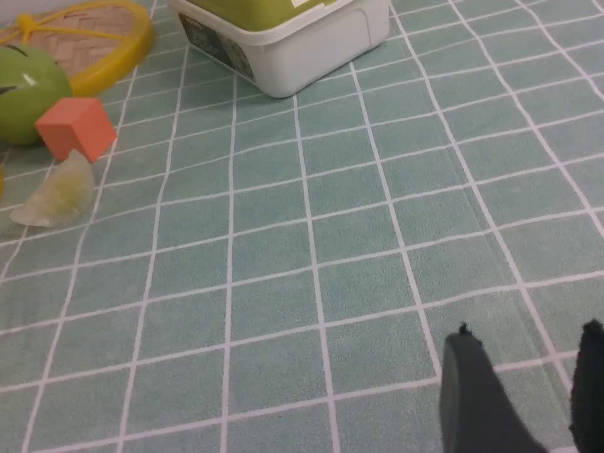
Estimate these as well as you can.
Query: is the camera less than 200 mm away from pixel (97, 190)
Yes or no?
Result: No
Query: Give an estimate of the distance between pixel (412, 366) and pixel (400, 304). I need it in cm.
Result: 3.6 cm
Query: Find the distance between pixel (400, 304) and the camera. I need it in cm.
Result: 28.2 cm
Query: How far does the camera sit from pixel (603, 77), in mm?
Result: 384 mm
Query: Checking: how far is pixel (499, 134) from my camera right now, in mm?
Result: 363 mm
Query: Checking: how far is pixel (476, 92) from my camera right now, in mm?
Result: 403 mm
